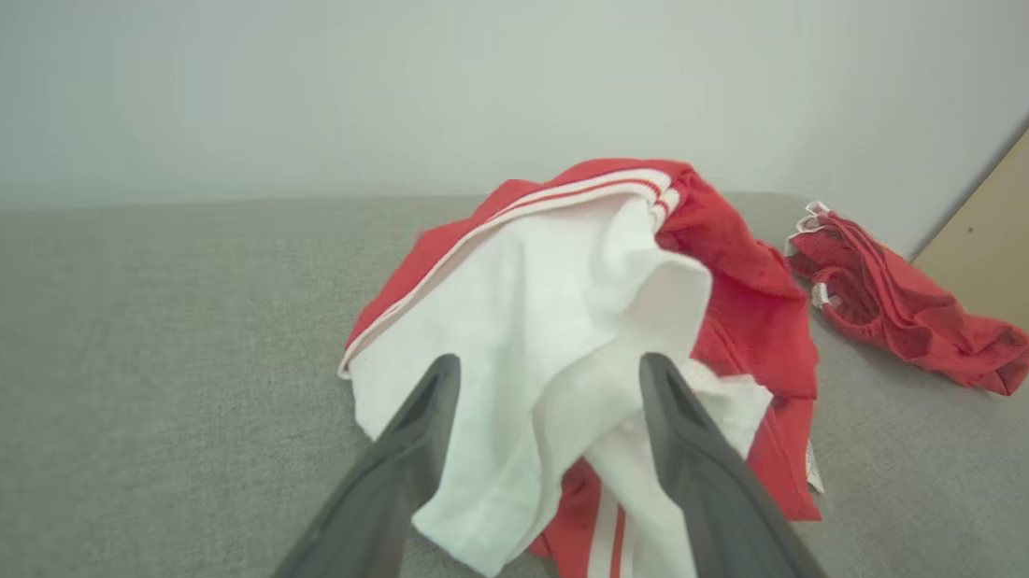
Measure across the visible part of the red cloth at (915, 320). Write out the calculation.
True span ~ 19.9 cm
Edge pixels: (791, 241), (1018, 386)
Span in the image = sqrt((1018 - 791)**2 + (386 - 241)**2) = 269 px
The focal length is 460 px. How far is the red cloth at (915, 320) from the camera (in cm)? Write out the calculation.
Distance = focal length * true span / span in the image = 460 * 19.9 / 269 = 34.0 cm
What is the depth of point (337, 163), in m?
0.48
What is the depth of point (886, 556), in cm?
22.0
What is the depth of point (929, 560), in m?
0.23
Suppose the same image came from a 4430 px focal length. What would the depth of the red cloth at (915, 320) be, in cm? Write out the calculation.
Distance = focal length * true span / span in the image = 4430 * 19.9 / 269 = 327.7 cm
